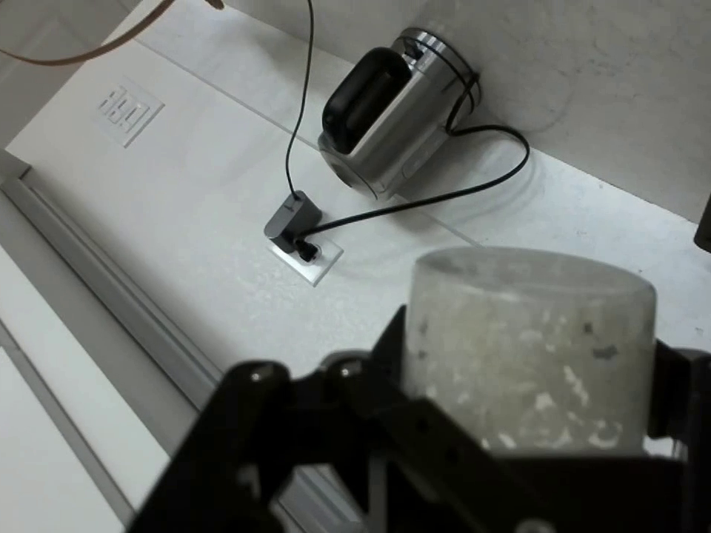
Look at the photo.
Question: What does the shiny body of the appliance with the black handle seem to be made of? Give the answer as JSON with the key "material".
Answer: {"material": "metal"}

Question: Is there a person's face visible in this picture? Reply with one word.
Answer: No

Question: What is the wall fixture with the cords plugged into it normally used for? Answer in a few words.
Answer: Supplying electricity to devices

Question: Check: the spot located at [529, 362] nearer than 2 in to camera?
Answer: No.

